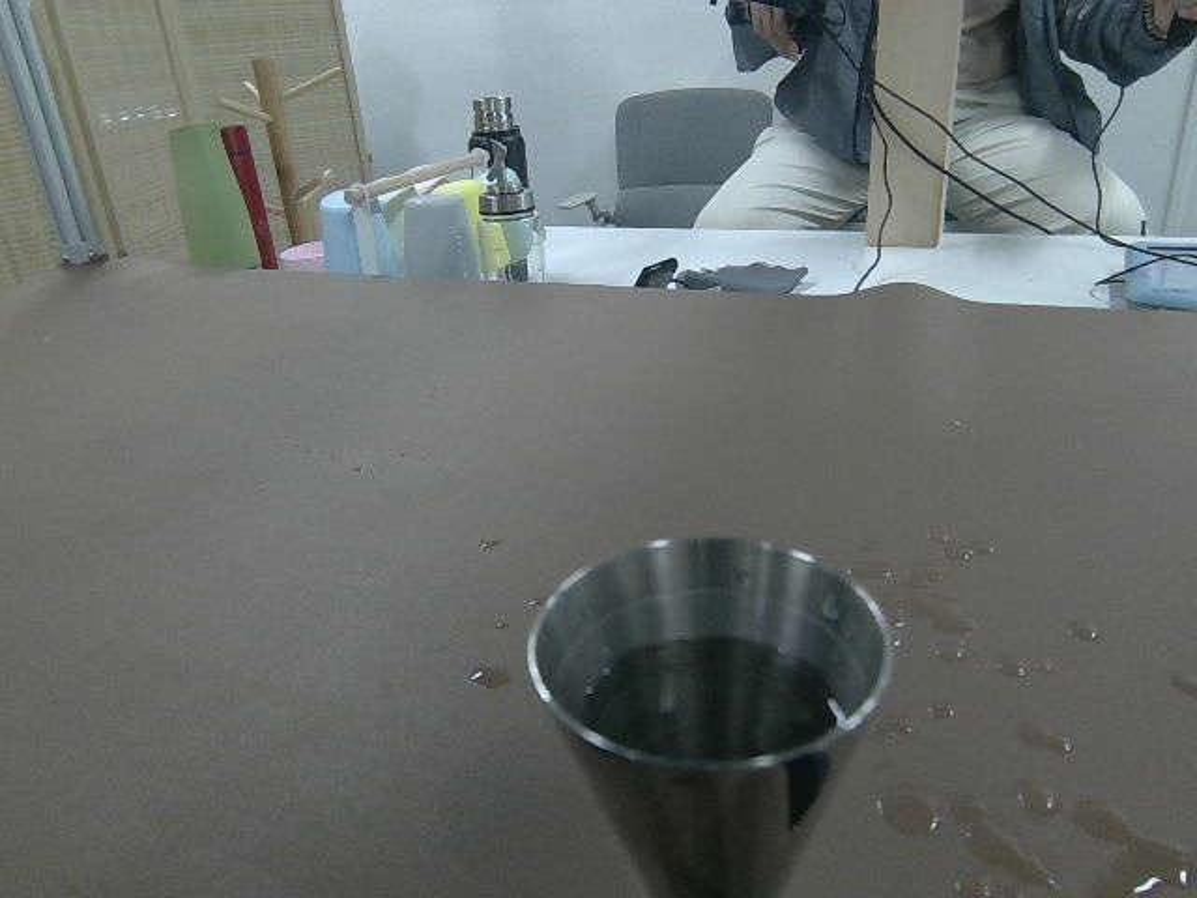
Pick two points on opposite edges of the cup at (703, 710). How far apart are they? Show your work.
Physical span ~ 4.4 cm
Endpoints: (536, 624), (835, 779)
Span in the image = sqrt((835 - 536)**2 + (779 - 624)**2) = 337 px
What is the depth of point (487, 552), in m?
0.356
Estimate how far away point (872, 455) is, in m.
0.410
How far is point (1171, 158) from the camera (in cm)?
209.4
